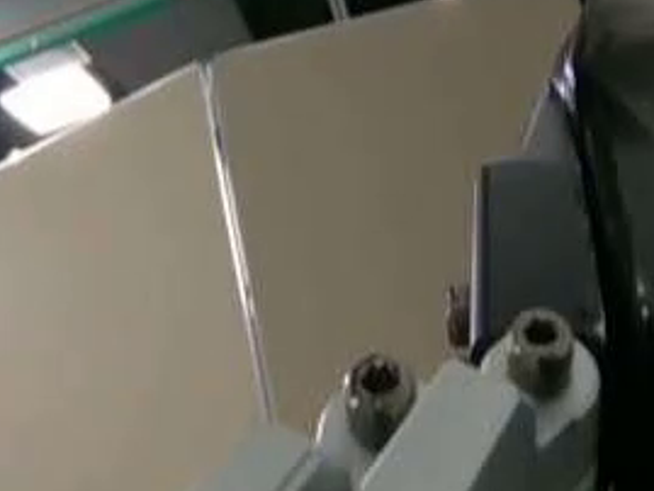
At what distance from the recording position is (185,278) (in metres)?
2.572

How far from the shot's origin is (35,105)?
17.658 feet

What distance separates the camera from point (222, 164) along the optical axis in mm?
2606

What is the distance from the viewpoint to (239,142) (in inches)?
102.90

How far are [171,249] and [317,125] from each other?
528mm

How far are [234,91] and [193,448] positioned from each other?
2.739ft

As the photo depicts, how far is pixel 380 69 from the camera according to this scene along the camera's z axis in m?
2.642

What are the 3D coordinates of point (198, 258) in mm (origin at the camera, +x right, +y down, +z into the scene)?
(-379, 23, 2570)

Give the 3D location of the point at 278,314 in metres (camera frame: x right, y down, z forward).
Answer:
(-0.134, 0.151, 2.497)

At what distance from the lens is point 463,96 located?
102.53 inches

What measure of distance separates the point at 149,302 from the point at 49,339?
0.315m

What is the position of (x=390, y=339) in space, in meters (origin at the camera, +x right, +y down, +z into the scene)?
(0.195, 0.207, 2.408)

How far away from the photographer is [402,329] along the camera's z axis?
2.433 metres

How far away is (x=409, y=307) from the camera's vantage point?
2.462 m

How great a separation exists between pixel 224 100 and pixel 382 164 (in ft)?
1.748

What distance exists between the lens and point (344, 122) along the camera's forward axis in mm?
2608
